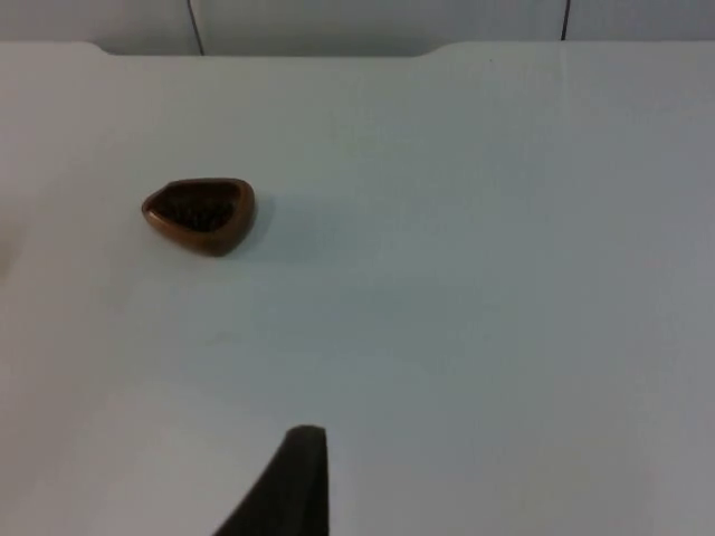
Query: Measure how far the cup near 200,216 and the spot at pixel 337,337 are from each other. Roughly is fine. Write numbers in words.
Result: Seven inches
Query: Checking: how far is the cup near 200,216 from my camera right now? Roughly is fine. Write numbers in words.
Result: Twenty-two inches
Query: closer to camera: the spot at pixel 37,107 or the spot at pixel 685,298?
Result: The spot at pixel 685,298
Query: Estimate, in the real 3D scene, the distance from the spot at pixel 685,298 to the spot at pixel 560,364. Roughly is fine. Write numbers in words.
Result: Four inches
Query: Determine whether the spot at pixel 175,423 is located at a distance greater than 39 inches from the camera. (Y/N)
Result: N
Query: If I'm looking through this camera, how far away is the spot at pixel 337,337? Roughly is fine. Write numbers in words.
Result: Nineteen inches
Query: The spot at pixel 178,472 further away than the spot at pixel 158,329? (Y/N)
Result: N
Query: What's the distance to the spot at pixel 560,364 from the camera position? Roughly is fine. Write numbers in words.
Result: Eighteen inches
